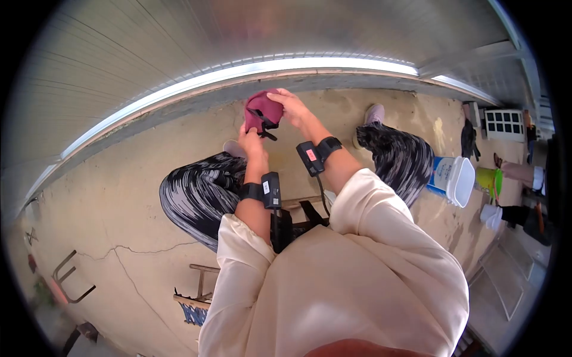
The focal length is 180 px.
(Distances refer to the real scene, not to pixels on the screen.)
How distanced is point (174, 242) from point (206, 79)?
0.747 metres

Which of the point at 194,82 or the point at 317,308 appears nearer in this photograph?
the point at 317,308

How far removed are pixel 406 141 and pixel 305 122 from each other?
0.263 metres

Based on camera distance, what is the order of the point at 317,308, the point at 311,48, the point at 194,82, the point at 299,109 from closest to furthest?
the point at 317,308 < the point at 299,109 < the point at 194,82 < the point at 311,48

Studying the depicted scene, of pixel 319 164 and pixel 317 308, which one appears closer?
pixel 317 308

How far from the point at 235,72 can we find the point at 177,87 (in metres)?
0.184

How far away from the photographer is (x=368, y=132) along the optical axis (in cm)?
63.1

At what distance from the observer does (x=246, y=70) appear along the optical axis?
1.508ft

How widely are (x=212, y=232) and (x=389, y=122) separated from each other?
2.913 ft

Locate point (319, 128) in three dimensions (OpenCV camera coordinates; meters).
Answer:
(0.086, -0.112, 0.384)

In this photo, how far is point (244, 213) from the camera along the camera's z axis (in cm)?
34.8

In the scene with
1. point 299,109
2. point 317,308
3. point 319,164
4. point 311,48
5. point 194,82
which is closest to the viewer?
point 317,308

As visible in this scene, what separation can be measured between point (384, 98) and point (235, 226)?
0.884 metres

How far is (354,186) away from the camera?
311 millimetres

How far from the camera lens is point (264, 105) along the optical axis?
1.464ft

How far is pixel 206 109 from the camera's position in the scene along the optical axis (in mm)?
687

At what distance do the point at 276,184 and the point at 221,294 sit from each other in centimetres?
22.1

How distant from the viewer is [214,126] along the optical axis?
70.4 centimetres

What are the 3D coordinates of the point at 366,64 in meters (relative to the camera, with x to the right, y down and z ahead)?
(0.292, -0.389, 0.477)

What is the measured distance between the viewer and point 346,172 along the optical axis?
0.331 metres

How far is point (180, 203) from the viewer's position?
0.302 m

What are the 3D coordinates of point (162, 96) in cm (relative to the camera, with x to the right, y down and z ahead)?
(-36.5, -26.1, 43.8)
